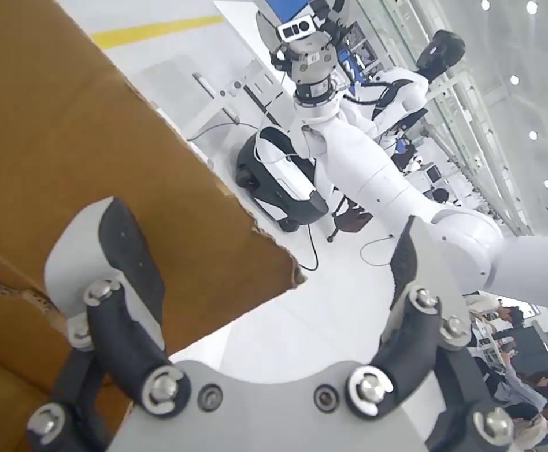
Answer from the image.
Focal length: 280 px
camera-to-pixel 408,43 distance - 5.88 m.
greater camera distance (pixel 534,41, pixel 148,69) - Pixel 534,41.
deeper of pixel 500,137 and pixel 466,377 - Pixel 500,137.
